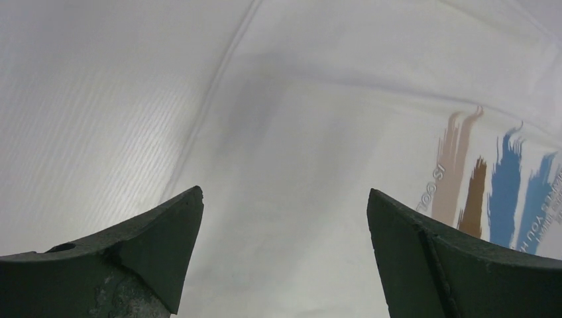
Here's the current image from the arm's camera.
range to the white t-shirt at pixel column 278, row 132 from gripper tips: 11 centimeters
